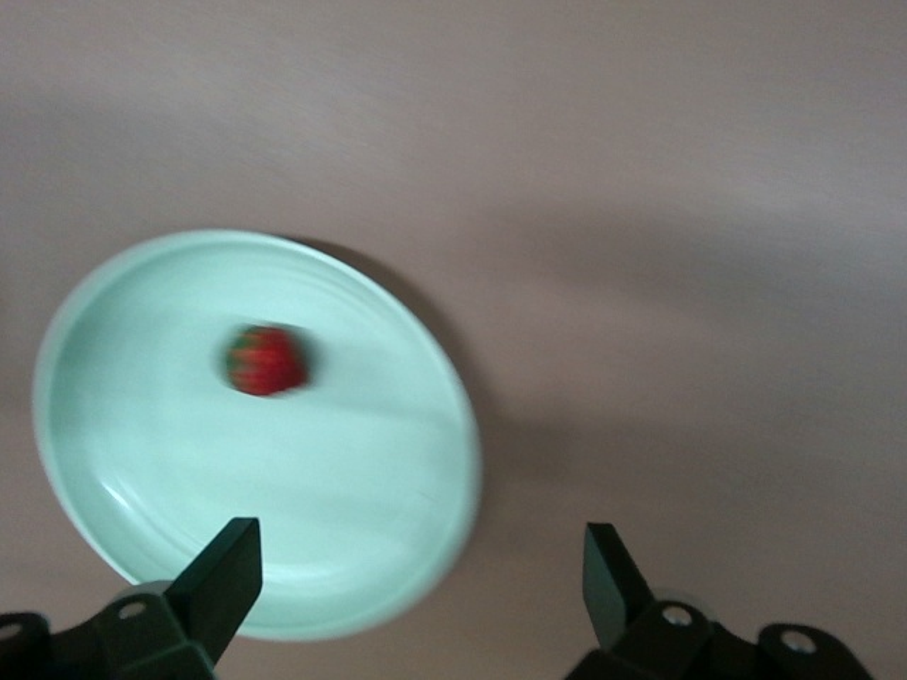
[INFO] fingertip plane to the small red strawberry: 72mm
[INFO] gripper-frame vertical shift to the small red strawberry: 48mm up
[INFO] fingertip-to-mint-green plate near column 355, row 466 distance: 107mm
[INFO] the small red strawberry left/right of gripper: left
